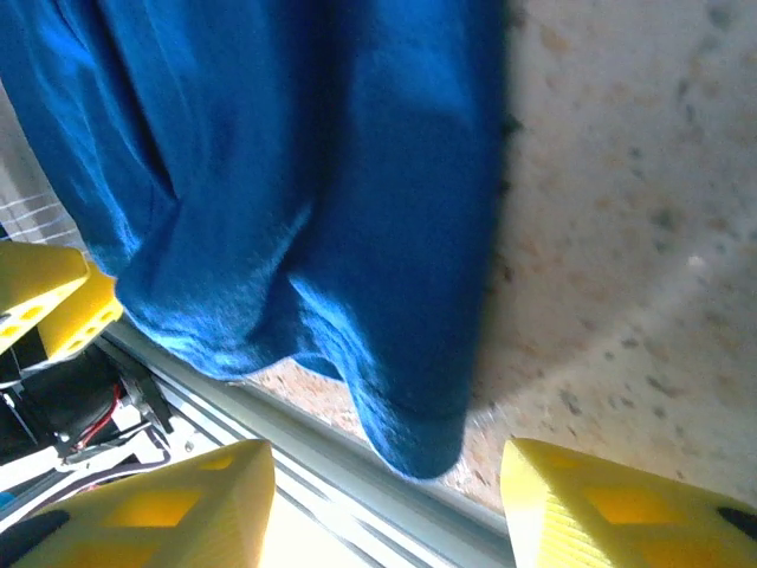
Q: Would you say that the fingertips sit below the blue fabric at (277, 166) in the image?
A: Yes.
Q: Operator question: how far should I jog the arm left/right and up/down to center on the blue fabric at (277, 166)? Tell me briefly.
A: It needs 2.1 cm left and 5.4 cm up.
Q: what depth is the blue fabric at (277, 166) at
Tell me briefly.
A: I'd estimate 8.8 cm.
